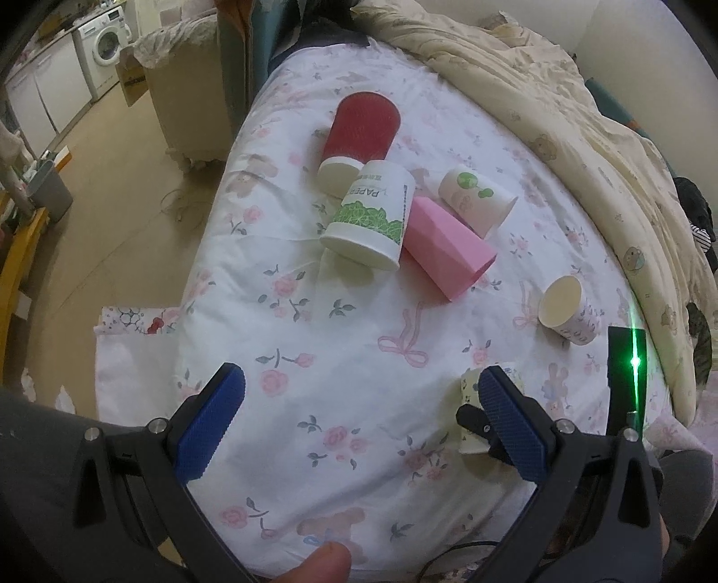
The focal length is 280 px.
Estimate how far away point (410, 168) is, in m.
0.338
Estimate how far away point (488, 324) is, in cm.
27.0
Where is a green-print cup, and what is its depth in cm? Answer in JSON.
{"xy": [367, 229], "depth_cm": 20.3}
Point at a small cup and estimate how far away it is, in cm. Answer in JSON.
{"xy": [566, 310], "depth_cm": 24.5}
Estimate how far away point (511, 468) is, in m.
0.196
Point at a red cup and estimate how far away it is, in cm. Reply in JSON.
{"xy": [367, 120], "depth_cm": 27.1}
